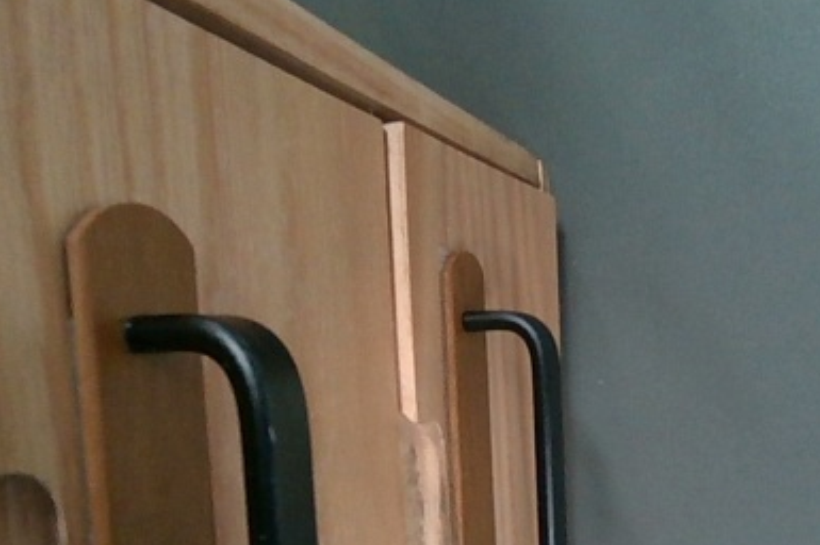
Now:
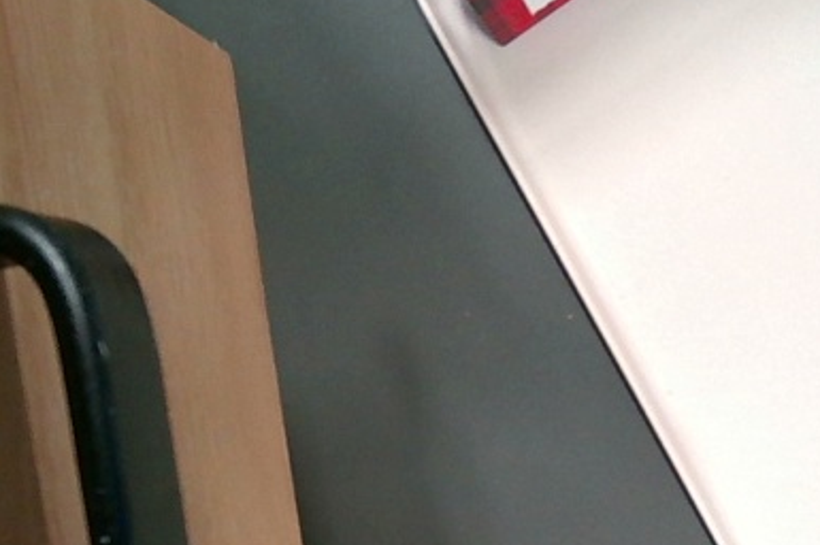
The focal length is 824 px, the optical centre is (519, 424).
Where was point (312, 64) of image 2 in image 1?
[700, 48]
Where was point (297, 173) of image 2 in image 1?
[669, 158]
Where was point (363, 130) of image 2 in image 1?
[747, 120]
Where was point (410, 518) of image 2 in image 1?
[743, 513]
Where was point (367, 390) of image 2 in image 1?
[716, 382]
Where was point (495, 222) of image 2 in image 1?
out of view
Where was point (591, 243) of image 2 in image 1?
out of view
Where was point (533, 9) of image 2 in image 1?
out of view
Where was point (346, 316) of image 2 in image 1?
[703, 306]
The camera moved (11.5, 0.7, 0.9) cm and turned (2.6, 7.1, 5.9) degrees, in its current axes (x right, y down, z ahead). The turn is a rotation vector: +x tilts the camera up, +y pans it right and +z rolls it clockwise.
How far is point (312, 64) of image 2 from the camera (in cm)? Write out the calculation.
Same point in image 1: (700, 48)
Lens distortion: small
Corrected for the turn = (700, 48) rotated by (-2.6, -7.1, -5.9) degrees = (557, 87)
Disparity in x = 557 - 312 = 245 px
Pixels from centre = 557 - 519 = 38 px
Depth = (focal length * move right - pixels from centre * move ahead) / disparity = (824 * 11.5 - 38 * 0.9) / 245 = (9476 - 34.2) / 245 = 9441.8 / 245 = 38.5 cm
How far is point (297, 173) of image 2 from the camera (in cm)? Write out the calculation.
Same point in image 1: (669, 158)
Lens distortion: small
Corrected for the turn = (669, 158) rotated by (-2.6, -7.1, -5.9) degrees = (539, 193)
Disparity in x = 539 - 297 = 242 px
Pixels from centre = 539 - 519 = 20 px
Depth = (focal length * move right - pixels from centre * move ahead) / disparity = (824 * 11.5 - 20 * 0.9) / 242 = (9476 - 18) / 242 = 9458 / 242 = 39.1 cm
